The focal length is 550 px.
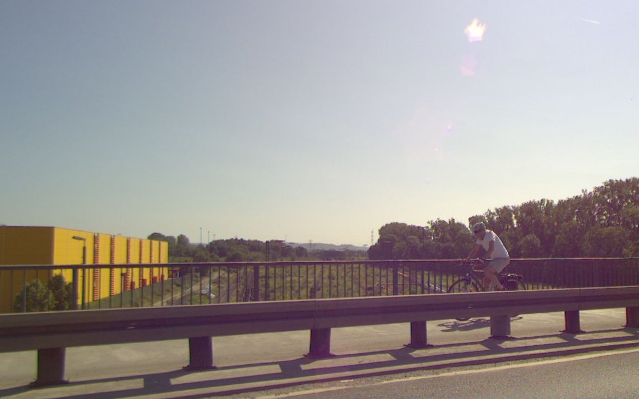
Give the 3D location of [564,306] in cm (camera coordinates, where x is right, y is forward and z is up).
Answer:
(364, 773, -154)

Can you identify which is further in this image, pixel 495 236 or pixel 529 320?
pixel 495 236

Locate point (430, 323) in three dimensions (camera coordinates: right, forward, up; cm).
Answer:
(175, 845, -188)

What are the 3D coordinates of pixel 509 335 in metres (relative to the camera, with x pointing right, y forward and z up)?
(2.55, 7.07, -1.76)

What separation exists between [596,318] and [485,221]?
8.00 feet

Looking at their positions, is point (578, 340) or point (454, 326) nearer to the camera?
point (578, 340)

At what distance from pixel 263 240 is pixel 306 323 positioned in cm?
6076

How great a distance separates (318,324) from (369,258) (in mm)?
3476

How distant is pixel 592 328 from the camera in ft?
25.0

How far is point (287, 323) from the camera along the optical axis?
5.96m

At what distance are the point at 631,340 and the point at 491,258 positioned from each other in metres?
2.75

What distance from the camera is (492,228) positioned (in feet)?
31.2

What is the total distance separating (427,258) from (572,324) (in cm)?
303

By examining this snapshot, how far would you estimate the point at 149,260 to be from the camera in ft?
27.5

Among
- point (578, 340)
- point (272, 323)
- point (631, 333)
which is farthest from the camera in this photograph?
point (631, 333)

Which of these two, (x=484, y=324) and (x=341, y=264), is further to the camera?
(x=341, y=264)

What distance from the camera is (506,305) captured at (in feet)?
23.0

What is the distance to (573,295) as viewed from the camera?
7458 millimetres

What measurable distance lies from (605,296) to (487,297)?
2134mm

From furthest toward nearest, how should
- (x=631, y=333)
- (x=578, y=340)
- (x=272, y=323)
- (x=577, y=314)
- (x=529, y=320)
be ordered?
(x=577, y=314) > (x=529, y=320) > (x=631, y=333) > (x=578, y=340) > (x=272, y=323)

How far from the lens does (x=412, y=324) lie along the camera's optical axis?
6.82m

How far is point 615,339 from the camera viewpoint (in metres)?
6.96

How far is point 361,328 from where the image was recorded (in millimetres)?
7922
